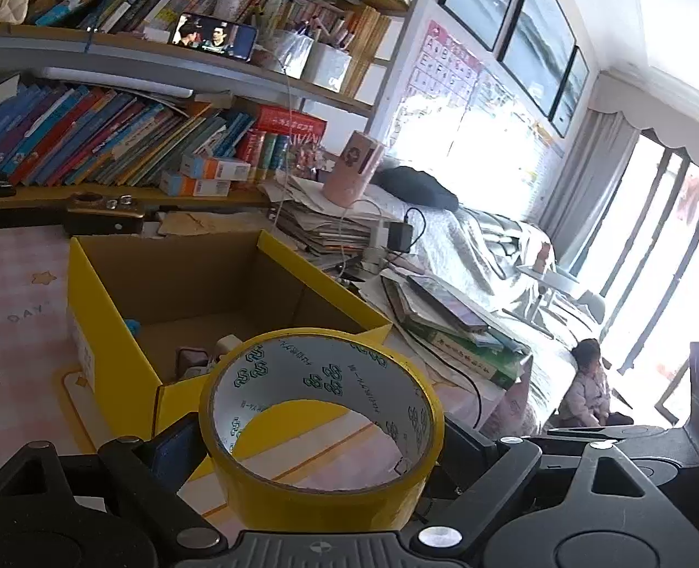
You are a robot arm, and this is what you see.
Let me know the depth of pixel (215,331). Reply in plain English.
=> Pixel (215,331) appears at a camera distance of 47 cm.
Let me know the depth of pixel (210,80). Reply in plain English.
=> Pixel (210,80) appears at a camera distance of 81 cm.
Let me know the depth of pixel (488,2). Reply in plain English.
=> Pixel (488,2) appears at a camera distance of 145 cm.
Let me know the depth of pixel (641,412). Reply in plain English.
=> Pixel (641,412) appears at a camera distance of 295 cm.
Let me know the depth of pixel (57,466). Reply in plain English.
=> Pixel (57,466) appears at a camera distance of 7 cm.
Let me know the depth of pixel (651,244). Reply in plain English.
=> Pixel (651,244) appears at a camera distance of 310 cm.
